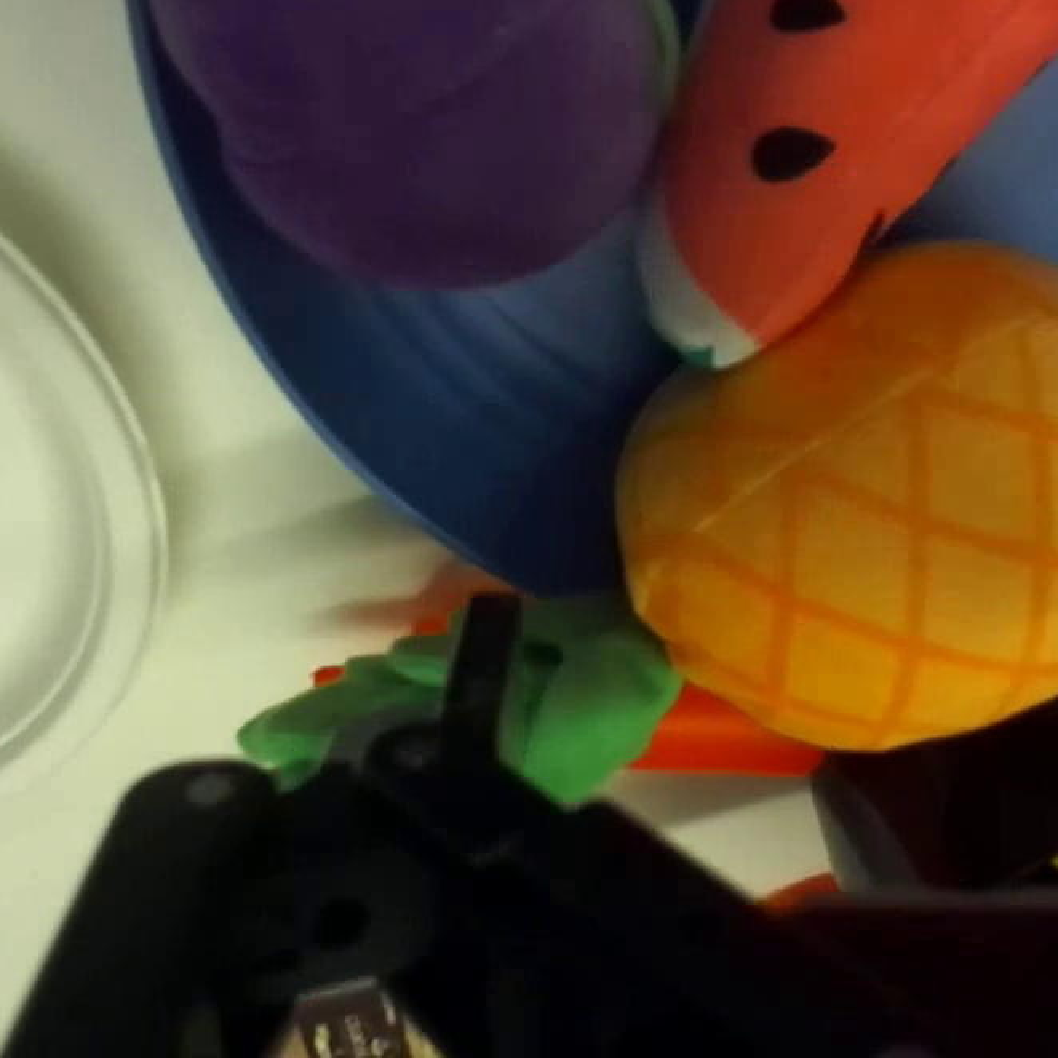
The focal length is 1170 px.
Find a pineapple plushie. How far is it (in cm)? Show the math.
Position in the image: (910, 509)
Opposite edges: (799, 330), (1025, 708)
Apparent size = √((1025 − 799)² + (708 − 330)²) = 440 px
Physical size ≈ 7.4 cm
Distance from the camera = focal length × physical size / apparent size = 1170 × 7.4 / 440 = 19.7 cm
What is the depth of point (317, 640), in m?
0.28
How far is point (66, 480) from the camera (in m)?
0.24
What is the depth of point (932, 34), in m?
0.17
